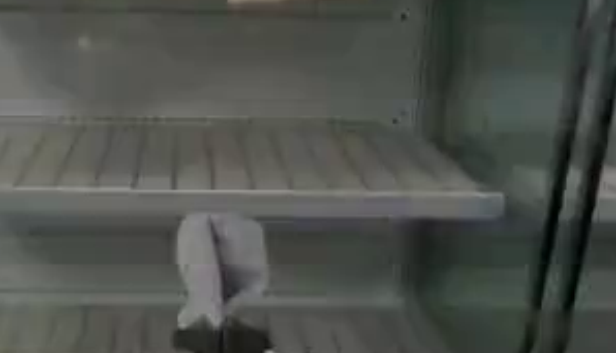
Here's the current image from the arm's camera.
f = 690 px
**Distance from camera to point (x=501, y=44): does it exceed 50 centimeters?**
Yes

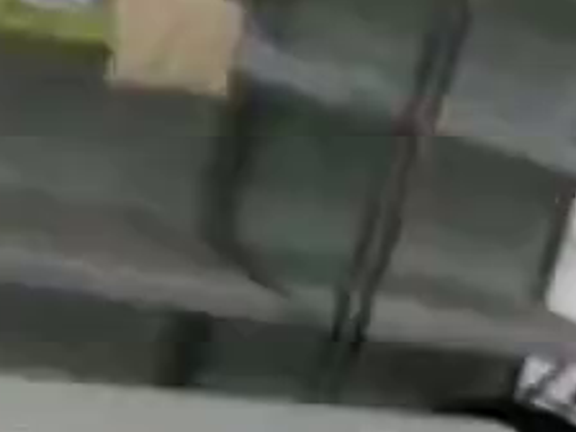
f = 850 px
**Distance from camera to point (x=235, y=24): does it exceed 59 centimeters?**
Yes

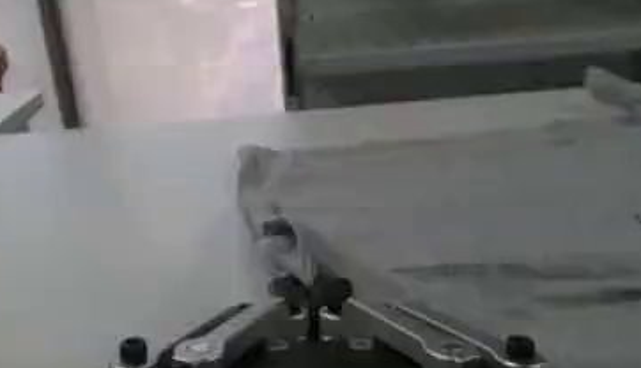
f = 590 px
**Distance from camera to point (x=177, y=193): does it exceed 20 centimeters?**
Yes

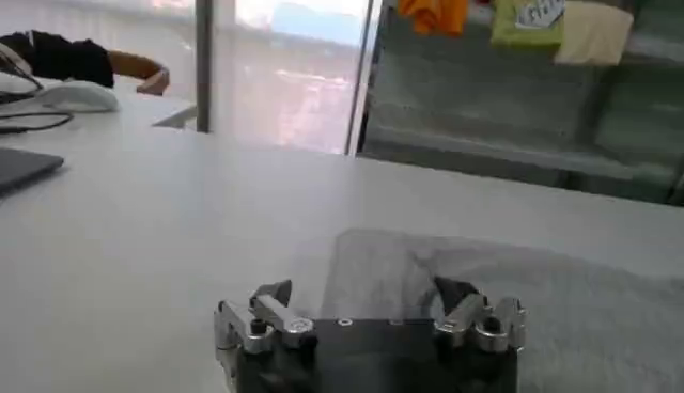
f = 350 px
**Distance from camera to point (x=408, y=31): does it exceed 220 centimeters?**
No

